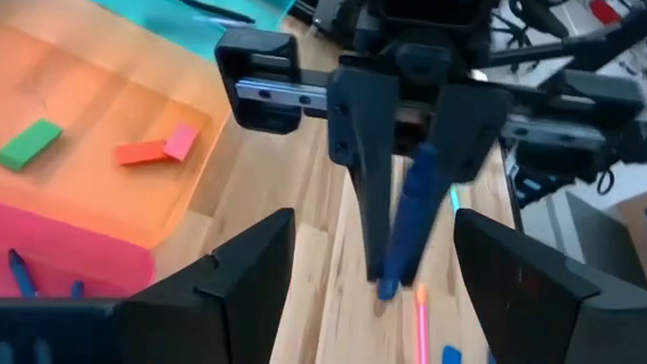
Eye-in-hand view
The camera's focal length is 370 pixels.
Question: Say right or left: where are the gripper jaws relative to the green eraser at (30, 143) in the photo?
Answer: right

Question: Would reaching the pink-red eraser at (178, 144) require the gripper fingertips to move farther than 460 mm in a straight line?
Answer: no

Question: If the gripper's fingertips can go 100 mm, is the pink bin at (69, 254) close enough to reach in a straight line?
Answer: no

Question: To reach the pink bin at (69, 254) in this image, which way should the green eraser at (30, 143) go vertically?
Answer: down

